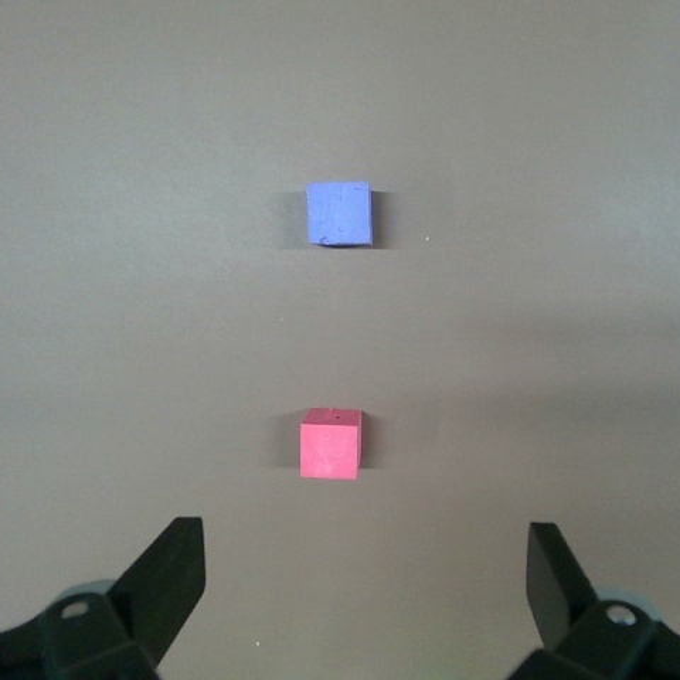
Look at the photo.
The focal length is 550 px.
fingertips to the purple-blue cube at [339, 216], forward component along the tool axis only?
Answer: Around 39.0 centimetres.
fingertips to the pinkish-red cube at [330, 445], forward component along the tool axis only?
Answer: Around 40.6 centimetres.
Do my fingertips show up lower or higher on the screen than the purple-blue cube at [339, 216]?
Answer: Lower.
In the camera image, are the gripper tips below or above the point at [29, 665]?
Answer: Above.
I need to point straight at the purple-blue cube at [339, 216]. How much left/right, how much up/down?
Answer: Left: 5.1 centimetres / up: 15.6 centimetres.
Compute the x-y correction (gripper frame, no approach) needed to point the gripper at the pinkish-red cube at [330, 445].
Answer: Left: 6.4 centimetres / down: 7.8 centimetres.
